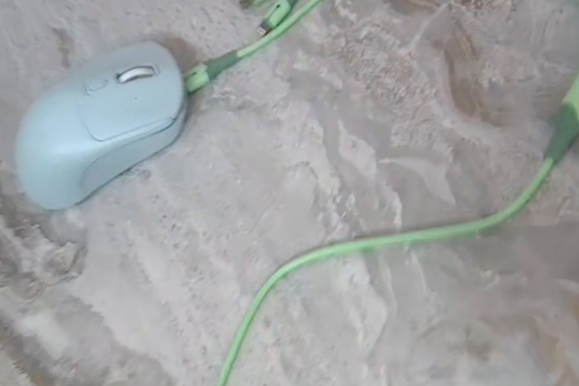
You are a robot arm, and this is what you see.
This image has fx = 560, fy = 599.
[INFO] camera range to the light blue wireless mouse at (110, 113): 28 centimeters
